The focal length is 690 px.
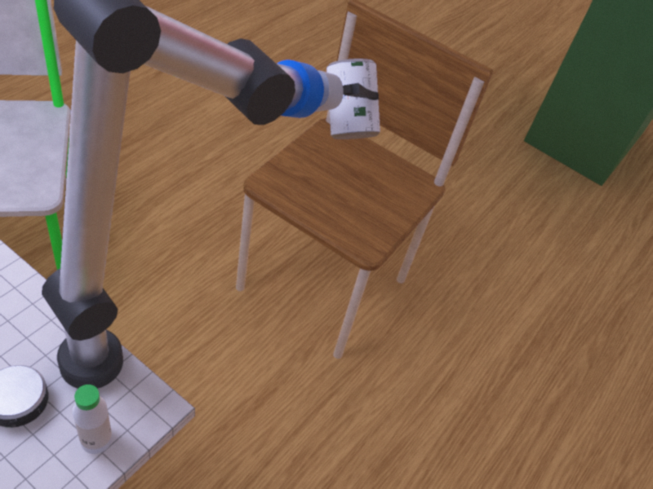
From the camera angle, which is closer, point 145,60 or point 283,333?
point 145,60

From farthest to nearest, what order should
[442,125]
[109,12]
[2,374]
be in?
1. [442,125]
2. [2,374]
3. [109,12]

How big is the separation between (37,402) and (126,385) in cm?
12.8

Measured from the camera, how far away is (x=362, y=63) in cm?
99.9

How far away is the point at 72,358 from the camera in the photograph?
1005 mm

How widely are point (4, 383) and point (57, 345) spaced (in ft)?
0.35

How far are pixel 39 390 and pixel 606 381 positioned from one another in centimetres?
177.3

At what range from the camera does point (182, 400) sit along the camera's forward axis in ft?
3.41

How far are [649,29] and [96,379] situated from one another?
2.18m

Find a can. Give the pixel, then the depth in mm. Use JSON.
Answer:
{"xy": [355, 109], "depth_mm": 1001}

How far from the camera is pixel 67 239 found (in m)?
0.83

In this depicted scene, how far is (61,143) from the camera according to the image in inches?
72.11

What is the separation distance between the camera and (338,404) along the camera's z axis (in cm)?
197.3

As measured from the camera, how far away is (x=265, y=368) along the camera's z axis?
2.01 meters

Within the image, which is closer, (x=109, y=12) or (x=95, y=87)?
(x=109, y=12)

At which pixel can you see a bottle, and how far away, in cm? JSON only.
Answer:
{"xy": [91, 420], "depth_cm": 89.5}

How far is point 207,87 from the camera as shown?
765 millimetres

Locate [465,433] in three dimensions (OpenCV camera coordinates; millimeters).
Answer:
(400, 545, 1977)

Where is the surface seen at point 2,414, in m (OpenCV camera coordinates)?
(-0.446, 0.234, 0.946)
